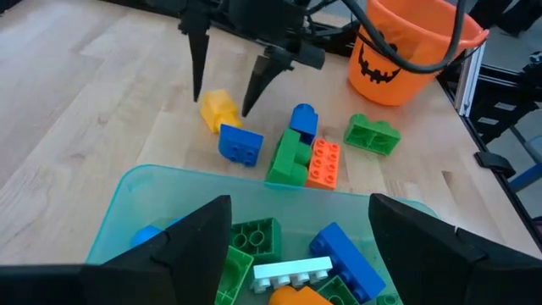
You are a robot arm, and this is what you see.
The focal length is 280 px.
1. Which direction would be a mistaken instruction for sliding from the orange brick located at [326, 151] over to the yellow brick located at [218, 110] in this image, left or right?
Right
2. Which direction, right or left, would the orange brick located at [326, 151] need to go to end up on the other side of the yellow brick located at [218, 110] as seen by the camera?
Left
